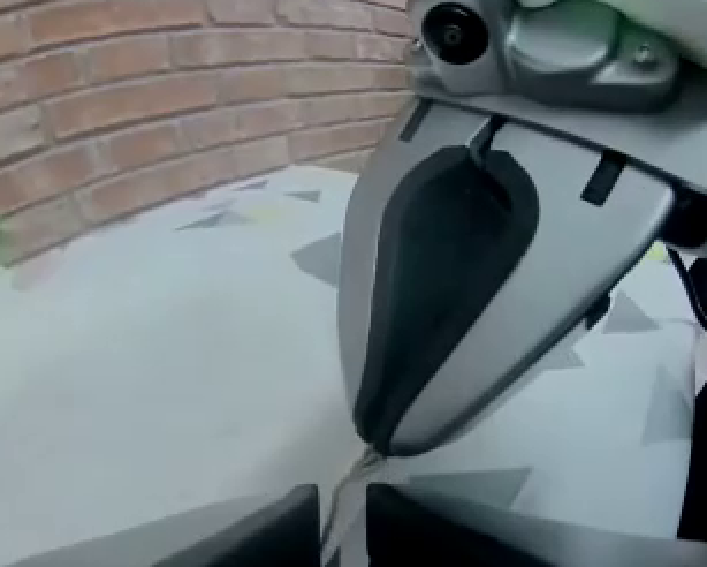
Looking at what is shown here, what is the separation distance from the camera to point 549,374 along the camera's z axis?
0.603ft

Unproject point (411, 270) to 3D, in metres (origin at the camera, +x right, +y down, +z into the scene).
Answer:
(0.022, -0.005, 0.133)

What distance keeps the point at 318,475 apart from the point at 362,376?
5.7cm

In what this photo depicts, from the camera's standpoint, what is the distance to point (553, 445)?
144mm

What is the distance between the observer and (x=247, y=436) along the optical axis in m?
0.16

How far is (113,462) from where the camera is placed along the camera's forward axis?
138 mm

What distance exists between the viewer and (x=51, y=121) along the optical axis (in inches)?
12.86

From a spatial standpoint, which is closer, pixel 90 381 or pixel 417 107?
pixel 417 107

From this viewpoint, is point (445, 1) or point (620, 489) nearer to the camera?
point (445, 1)

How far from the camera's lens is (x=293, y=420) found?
6.49 inches

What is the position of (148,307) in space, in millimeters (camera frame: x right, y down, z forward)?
(-166, 17, 256)

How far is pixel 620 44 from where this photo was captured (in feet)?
0.24

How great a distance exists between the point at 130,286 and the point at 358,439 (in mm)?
257

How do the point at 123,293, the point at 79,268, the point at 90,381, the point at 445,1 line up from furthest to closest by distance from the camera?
the point at 79,268
the point at 123,293
the point at 90,381
the point at 445,1

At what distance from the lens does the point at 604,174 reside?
86mm

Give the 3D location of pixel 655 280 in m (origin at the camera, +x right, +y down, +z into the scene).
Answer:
(0.285, -0.009, 0.271)

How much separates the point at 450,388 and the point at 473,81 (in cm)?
10.2

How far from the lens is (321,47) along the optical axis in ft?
1.89

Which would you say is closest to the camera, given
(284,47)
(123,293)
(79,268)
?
(123,293)

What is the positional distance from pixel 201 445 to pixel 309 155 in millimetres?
593

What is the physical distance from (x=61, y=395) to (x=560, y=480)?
0.29 meters

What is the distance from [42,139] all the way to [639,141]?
53.8cm

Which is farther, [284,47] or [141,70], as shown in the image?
[284,47]
